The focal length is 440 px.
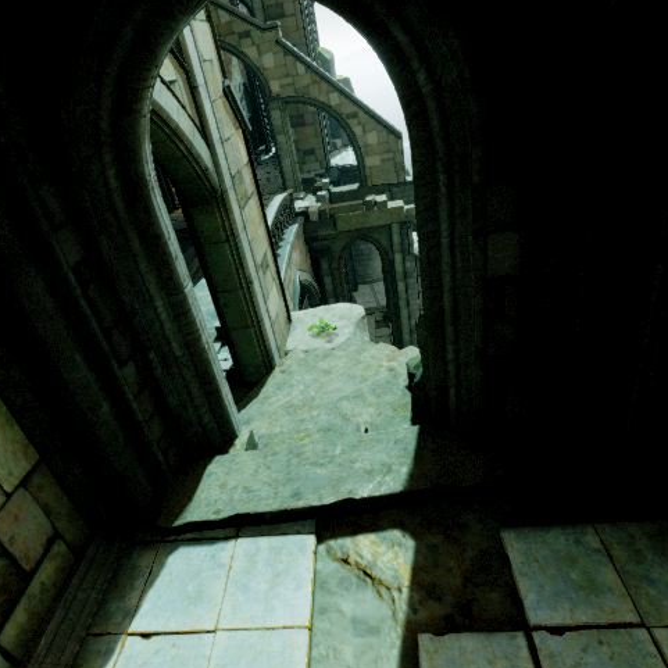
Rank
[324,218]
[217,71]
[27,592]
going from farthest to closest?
1. [324,218]
2. [217,71]
3. [27,592]

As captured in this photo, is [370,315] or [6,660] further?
[370,315]

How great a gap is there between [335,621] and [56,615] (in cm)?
238

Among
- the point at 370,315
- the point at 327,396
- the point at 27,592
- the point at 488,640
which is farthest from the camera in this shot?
the point at 370,315

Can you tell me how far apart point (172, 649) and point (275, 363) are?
6.05 meters

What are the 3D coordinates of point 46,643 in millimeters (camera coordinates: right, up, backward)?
(-2358, -2511, -3776)

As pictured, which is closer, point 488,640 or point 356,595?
point 488,640

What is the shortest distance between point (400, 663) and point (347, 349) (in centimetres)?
576

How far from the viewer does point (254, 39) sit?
61.5ft

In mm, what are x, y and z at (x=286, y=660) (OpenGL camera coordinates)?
(-369, -2469, -3611)

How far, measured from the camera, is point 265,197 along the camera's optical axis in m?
22.3

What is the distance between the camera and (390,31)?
118 inches

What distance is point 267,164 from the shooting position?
1179 inches

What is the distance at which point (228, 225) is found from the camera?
771cm

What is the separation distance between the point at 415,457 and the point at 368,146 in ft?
64.3

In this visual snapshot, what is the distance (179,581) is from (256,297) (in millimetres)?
5294

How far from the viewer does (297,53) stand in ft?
62.2

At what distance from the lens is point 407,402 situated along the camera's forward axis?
6.00 m

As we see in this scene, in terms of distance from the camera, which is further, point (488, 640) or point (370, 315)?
point (370, 315)

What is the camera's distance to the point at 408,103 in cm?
342

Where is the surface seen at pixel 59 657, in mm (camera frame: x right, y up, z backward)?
(-2245, -2611, -3772)

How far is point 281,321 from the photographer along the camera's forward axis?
426 inches

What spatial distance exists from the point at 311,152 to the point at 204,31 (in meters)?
18.9
